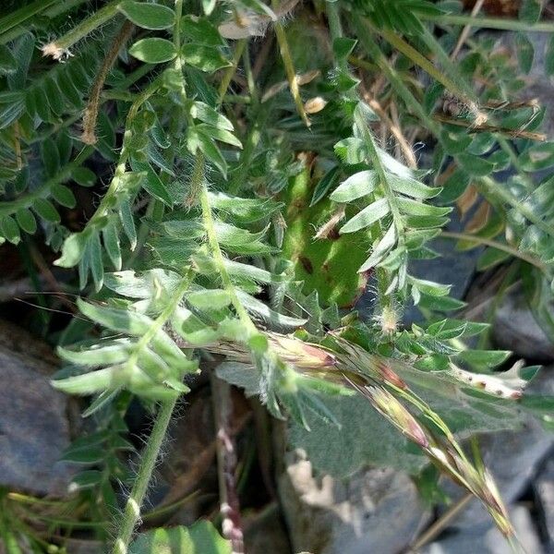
**Report the depth value at the narrow green leaflet seen at column 367, row 216. Roughly is fine. Tell me briefly.**
Approximately 200 millimetres.

**checking depth order, the surface at column 114, row 84 or the slender green stalk seen at column 217, row 247 nearer the camera? Tell me briefly.**
the slender green stalk seen at column 217, row 247

**From the camera, how far is the surface at column 325, row 57? Roughly is fine. Tell me briefly.**
Maybe 232 millimetres.

**What distance separates the surface at column 355, row 30 from the camera? Roughly is fine. Tell me briefly.**
Roughly 230 millimetres from the viewpoint.

**If I'm looking through this camera, how far away is the surface at column 30, row 363? Roughly is fine. Tell me briefly.**
278 millimetres or so.

